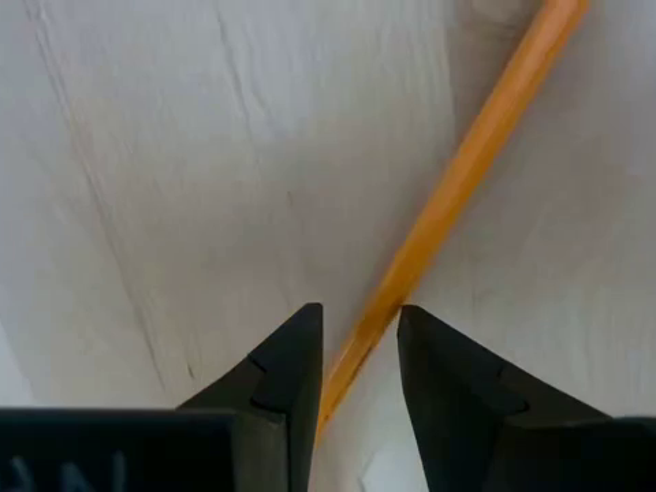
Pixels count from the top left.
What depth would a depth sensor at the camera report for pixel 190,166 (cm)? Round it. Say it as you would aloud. eleven centimetres
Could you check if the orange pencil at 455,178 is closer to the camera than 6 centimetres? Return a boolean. false
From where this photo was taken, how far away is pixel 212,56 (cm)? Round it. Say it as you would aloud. ten centimetres
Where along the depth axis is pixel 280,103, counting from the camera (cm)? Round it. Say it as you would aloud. ten centimetres
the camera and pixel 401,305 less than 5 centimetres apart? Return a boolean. false
